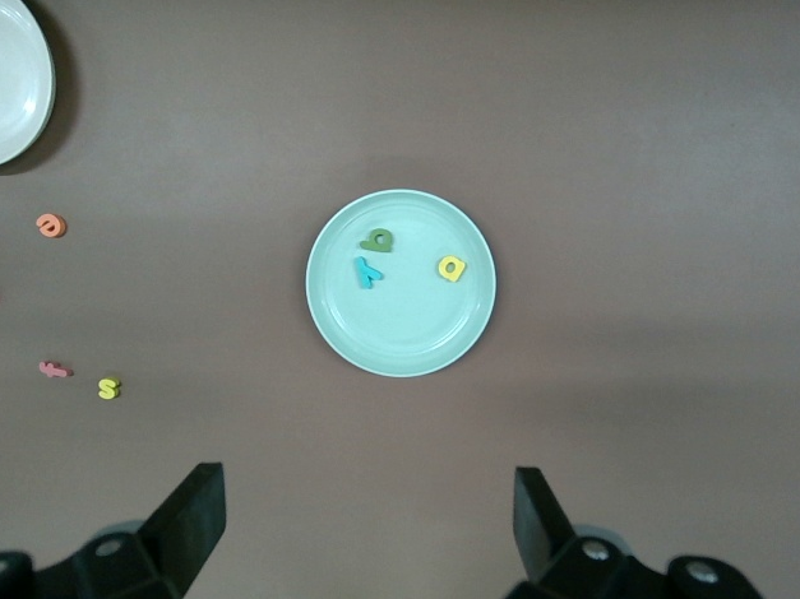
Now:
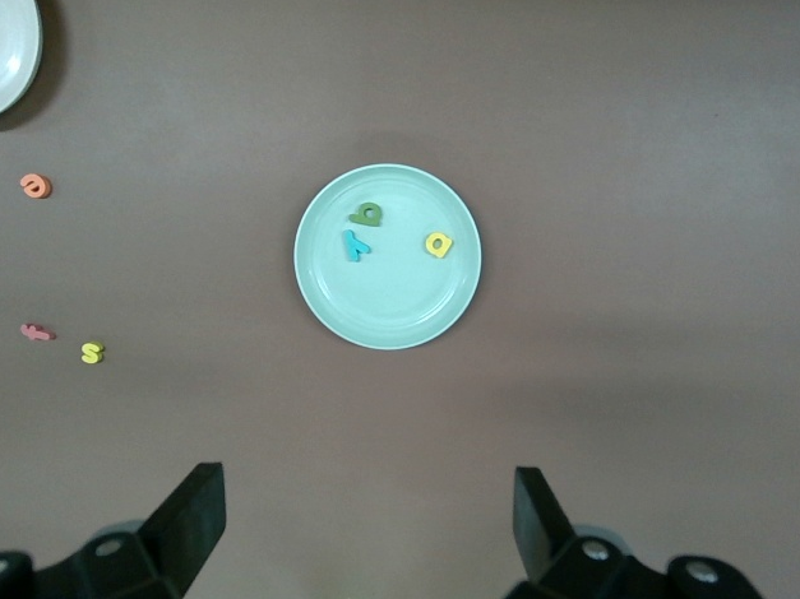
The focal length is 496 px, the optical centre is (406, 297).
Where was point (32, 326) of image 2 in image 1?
[50, 364]
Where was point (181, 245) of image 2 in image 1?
[194, 278]
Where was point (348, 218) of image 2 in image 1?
[359, 245]
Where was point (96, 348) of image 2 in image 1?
[112, 384]
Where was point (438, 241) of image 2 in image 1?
[451, 265]
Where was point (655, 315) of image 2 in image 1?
[678, 332]
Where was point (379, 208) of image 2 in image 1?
[390, 234]
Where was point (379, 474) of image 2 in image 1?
[400, 504]
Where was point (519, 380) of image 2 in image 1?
[540, 403]
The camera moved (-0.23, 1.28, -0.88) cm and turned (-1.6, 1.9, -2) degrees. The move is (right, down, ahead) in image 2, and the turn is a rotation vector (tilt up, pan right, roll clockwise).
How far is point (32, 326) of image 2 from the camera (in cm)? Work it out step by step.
Match in image 1: (50, 364)
Lens distortion: small
Without the rotation = (50, 364) rotated by (1.6, -1.9, 2) degrees = (24, 338)
Shift in y = 338 - 326 = 12 px
Pixels from centre = 338 - 297 = 41 px
Depth = (focal length * move down - pixels from centre * move ahead) / shift = (496 * 1.28 - 41 * (-0.88)) / 12 = (634.88 - (-36.08)) / 12 = 670.96 / 12 = 55.9 cm
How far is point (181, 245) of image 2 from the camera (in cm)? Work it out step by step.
Match in image 1: (194, 278)
Lens distortion: small
Without the rotation = (194, 278) rotated by (1.6, -1.9, 2) degrees = (175, 256)
Shift in y = 256 - 245 = 11 px
Pixels from centre = 256 - 297 = -41 px
Depth = (focal length * move down - pixels from centre * move ahead) / shift = (496 * 1.28 - (-41) * (-0.88)) / 11 = (634.88 - 36.08) / 11 = 598.8 / 11 = 54.4 cm
